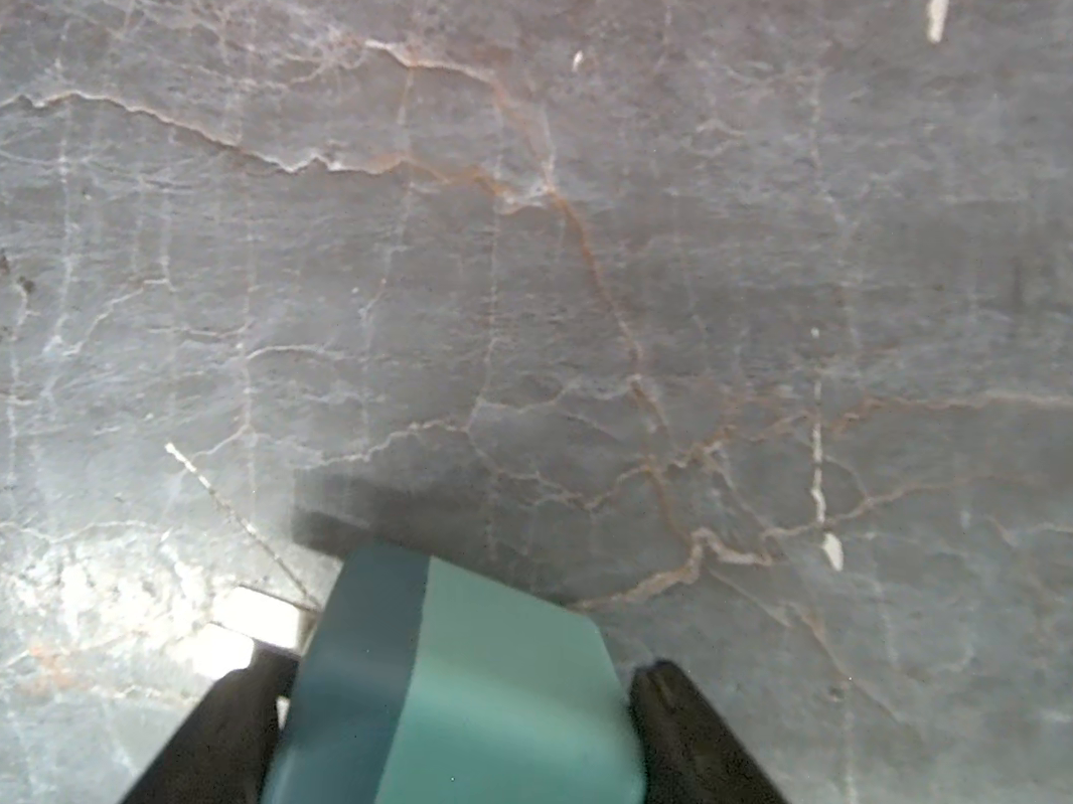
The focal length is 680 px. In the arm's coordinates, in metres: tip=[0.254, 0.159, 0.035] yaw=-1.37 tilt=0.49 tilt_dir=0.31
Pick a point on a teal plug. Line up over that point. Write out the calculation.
Teal plug: at (477, 745)
Where the gripper would land: (455, 698)
Error right in the image: about 0.004 m
Error up in the image: about 0.000 m
Image right, in the arm's axes = (cos(yaw), sin(yaw)) = (cos(-1.37), sin(-1.37)) = (0.199, -0.980)
Image up, in the arm's axes = (-sin(yaw), cos(yaw)) = (0.980, 0.199)
Move = error right * image right + error up * image up = 0.004 * (0.199, -0.980) + 0.000 * (0.980, 0.199) = (0.001, -0.004) m
Goal = tip + move = (0.254, 0.159) + (0.001, -0.004) = (0.255, 0.155) m
Length of the move = sqrt(0.001^2 + (-0.004)^2) = 0.004 m
Lined up already (within 0.02 m)? 0.004 < 0.02, so yes
